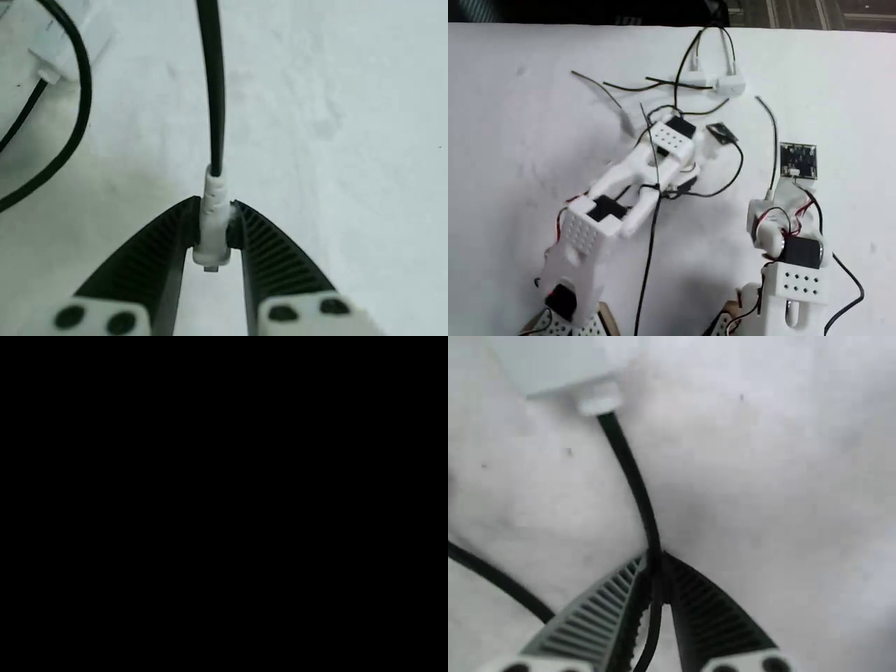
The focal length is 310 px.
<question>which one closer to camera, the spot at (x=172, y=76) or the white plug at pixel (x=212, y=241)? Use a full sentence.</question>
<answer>Looking at the spot at (x=172, y=76) and the white plug at pixel (x=212, y=241), what sits nearer the lens is the white plug at pixel (x=212, y=241).</answer>
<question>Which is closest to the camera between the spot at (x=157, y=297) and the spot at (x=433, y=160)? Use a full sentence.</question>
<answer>The spot at (x=157, y=297) and the spot at (x=433, y=160) differ in depth, and the closer of them is the spot at (x=157, y=297).</answer>
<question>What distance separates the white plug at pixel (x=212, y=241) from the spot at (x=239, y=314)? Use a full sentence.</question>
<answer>The distance of the white plug at pixel (x=212, y=241) from the spot at (x=239, y=314) is about 8.2cm.</answer>
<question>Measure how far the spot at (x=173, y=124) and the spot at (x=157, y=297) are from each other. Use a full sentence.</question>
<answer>A string stretched from the spot at (x=173, y=124) to the spot at (x=157, y=297) would measure 13.2cm.</answer>
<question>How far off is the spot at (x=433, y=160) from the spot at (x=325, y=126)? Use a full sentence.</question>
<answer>The distance from the spot at (x=325, y=126) to the spot at (x=433, y=160) is 7.1cm.</answer>
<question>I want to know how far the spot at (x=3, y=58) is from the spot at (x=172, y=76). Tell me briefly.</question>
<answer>Straight-line distance, the spot at (x=3, y=58) to the spot at (x=172, y=76): 10.9cm.</answer>
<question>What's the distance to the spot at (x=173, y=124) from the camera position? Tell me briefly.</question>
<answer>The depth at the spot at (x=173, y=124) is 19.9cm.</answer>
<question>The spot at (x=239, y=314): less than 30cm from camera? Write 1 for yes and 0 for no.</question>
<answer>1</answer>
